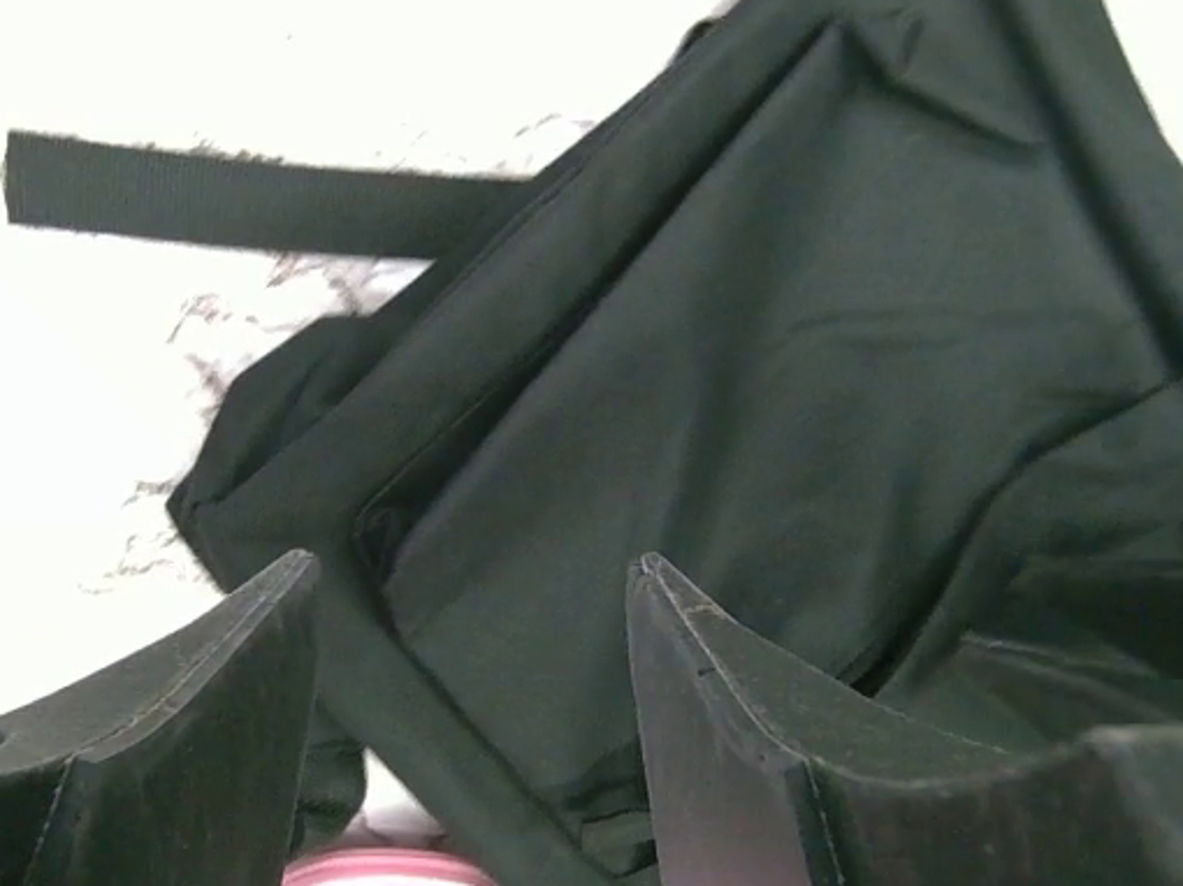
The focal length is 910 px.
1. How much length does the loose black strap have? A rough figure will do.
~12 cm
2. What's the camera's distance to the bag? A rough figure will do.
~27 cm
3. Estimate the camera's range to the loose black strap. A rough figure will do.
~25 cm
